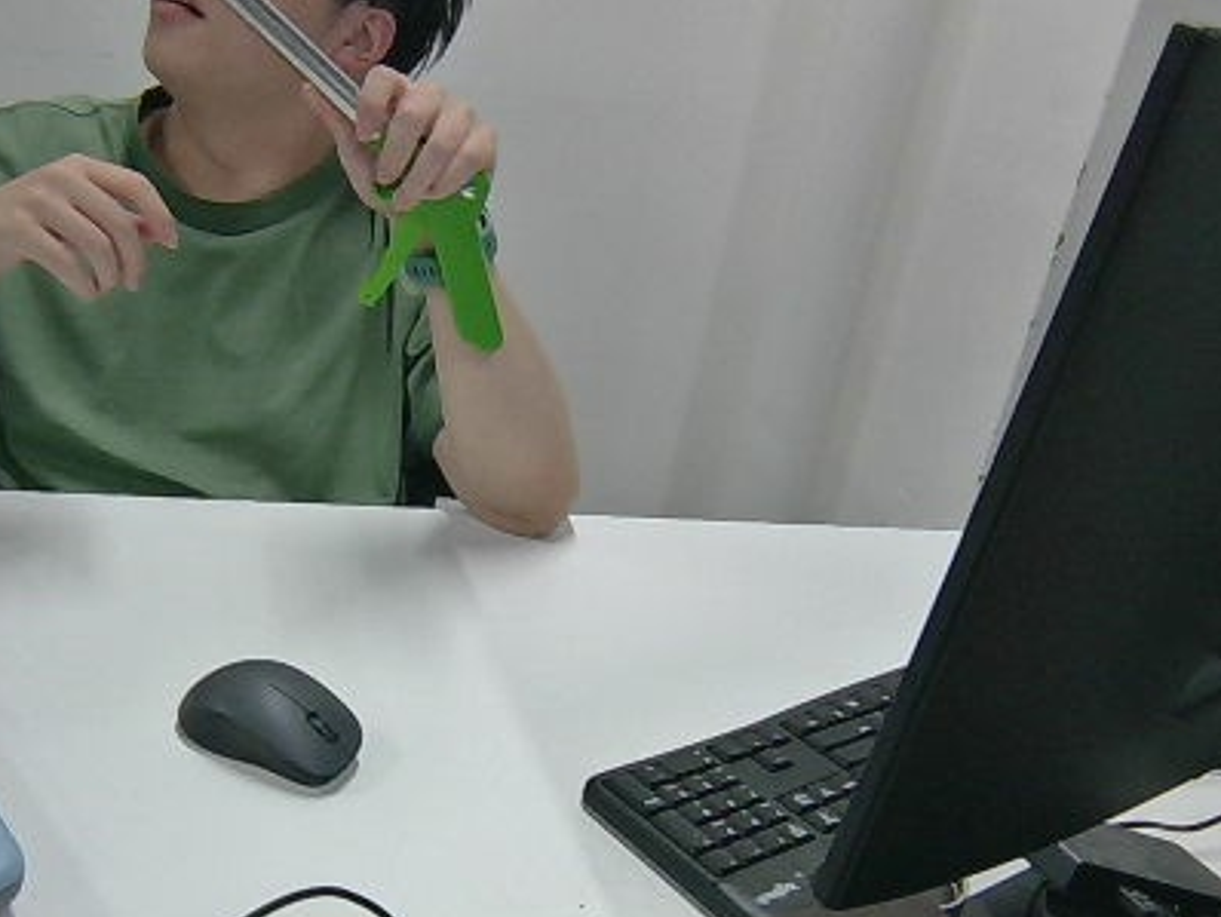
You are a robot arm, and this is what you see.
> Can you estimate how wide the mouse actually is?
6.1 centimetres.
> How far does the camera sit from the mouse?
77.8 centimetres.
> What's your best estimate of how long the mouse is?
9.8 centimetres.
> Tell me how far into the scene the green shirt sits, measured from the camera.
109.6 centimetres.
